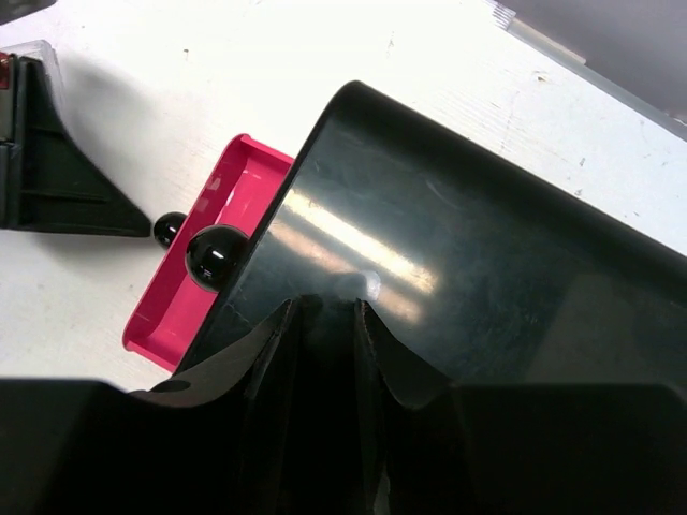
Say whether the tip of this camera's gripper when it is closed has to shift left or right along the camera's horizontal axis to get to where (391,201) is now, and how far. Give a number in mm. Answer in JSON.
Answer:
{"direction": "right", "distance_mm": 24}

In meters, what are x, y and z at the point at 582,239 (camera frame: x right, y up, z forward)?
(0.092, 0.009, 0.161)

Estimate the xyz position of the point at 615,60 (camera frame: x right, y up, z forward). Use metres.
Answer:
(0.244, 0.183, 0.374)

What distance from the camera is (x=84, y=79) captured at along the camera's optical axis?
0.35 m

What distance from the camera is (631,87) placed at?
387 mm

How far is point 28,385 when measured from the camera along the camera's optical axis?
3.4 cm

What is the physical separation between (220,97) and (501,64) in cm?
24.3

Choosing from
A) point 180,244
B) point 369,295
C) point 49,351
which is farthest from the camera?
point 49,351

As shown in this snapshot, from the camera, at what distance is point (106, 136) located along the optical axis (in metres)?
0.34

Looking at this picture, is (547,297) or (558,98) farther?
(558,98)

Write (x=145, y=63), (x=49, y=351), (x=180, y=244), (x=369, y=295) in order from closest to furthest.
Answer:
1. (x=369, y=295)
2. (x=180, y=244)
3. (x=49, y=351)
4. (x=145, y=63)

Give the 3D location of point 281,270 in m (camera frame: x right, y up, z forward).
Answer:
(-0.023, -0.003, 0.155)

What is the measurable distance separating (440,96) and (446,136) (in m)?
0.22

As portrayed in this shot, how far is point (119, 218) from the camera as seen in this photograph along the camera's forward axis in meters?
0.28

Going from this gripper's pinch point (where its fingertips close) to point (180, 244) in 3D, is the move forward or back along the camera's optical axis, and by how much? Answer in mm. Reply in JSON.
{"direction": "forward", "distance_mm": 147}

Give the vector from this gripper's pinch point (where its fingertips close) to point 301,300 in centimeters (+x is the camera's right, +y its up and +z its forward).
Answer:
(-0.9, 0.3, 0.3)

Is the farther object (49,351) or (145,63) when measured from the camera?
(145,63)

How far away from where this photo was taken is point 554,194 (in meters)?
0.17

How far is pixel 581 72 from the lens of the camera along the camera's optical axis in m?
0.38

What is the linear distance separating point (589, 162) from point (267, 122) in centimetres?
27.6

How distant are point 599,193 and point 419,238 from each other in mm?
278

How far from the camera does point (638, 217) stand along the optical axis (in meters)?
0.35

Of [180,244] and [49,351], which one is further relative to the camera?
[49,351]

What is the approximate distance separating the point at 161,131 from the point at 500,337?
31.3 cm

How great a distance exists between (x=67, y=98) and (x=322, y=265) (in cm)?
32.1

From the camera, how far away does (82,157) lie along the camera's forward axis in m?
0.26

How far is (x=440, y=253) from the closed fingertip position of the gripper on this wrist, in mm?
48
